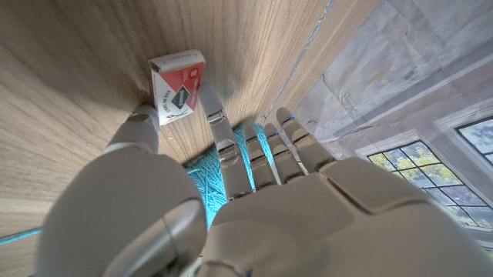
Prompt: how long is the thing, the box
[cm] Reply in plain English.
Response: The length of the box is about 4.8 cm.

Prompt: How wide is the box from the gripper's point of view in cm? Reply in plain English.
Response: A gripper closing on the box needs an opening of about 3.4 cm.

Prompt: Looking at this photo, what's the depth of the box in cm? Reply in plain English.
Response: From where the picture was taken, the box is about 11.1 cm away.

